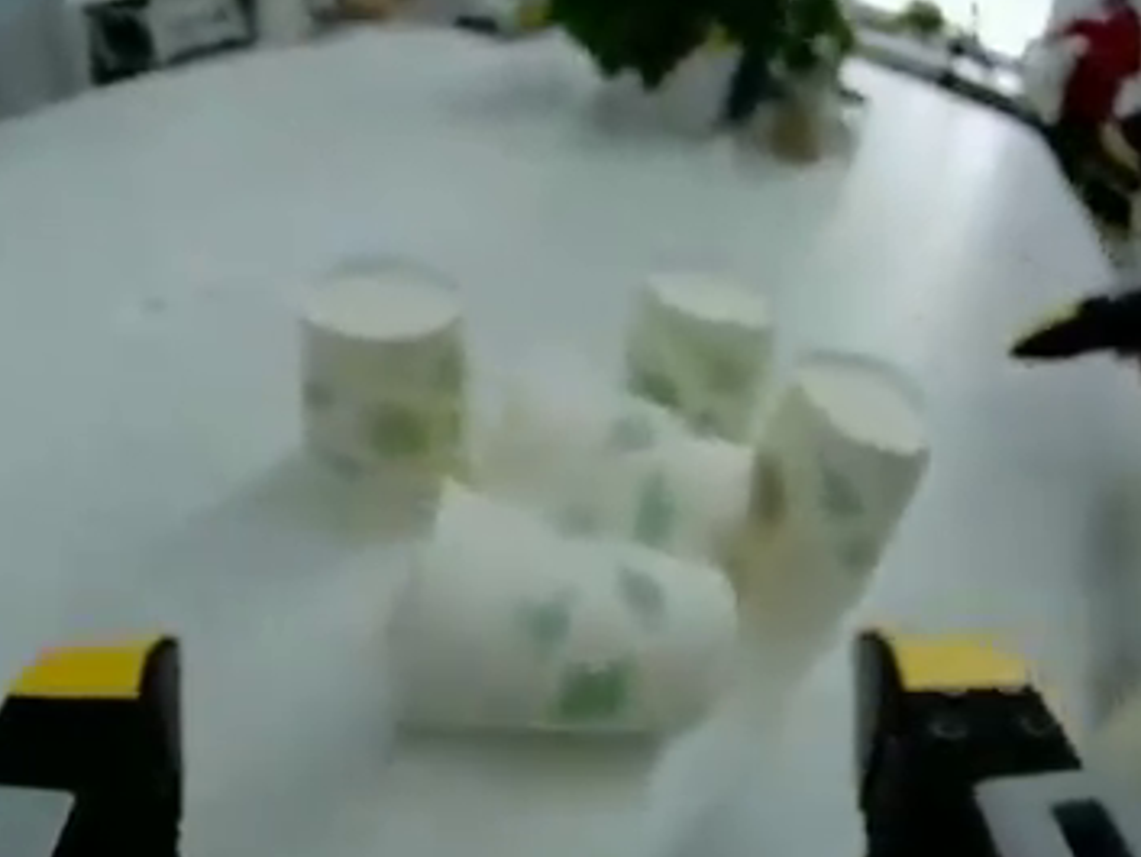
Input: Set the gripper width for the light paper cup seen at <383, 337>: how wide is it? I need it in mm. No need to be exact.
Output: Approximately 52 mm
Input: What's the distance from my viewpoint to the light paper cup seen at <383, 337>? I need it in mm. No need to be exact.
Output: Approximately 205 mm
